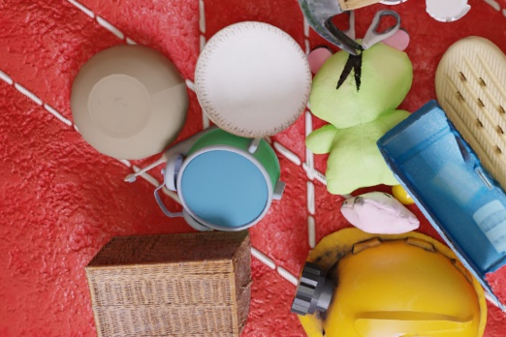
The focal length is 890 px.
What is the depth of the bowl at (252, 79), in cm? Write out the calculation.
Edges: (255, 21), (255, 139)
Physical size ≈ 14.8 cm
Apparent size = 139 − 21 = 118 px
Distance = focal length × physical size / apparent size = 890 × 14.8 / 118 = 111.6 cm
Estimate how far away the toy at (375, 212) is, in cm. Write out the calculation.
Edges: (341, 212), (413, 212)
Physical size ≈ 9.1 cm
Apparent size = 413 − 341 = 72 px
Distance = focal length × physical size / apparent size = 890 × 9.1 / 72 = 112.5 cm
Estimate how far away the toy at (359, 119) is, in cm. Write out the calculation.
Edges: (376, 42), (366, 188)
Physical size ≈ 18.0 cm
Apparent size = √((376 − 366)² + (188 − 42)²) = 146 px
Distance = focal length × physical size / apparent size = 890 × 18.0 / 146 = 109.7 cm
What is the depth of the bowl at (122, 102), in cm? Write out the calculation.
Edges: (70, 102), (188, 102)
Physical size ≈ 15.1 cm
Apparent size = 188 − 70 = 118 px
Distance = focal length × physical size / apparent size = 890 × 15.1 / 118 = 113.9 cm
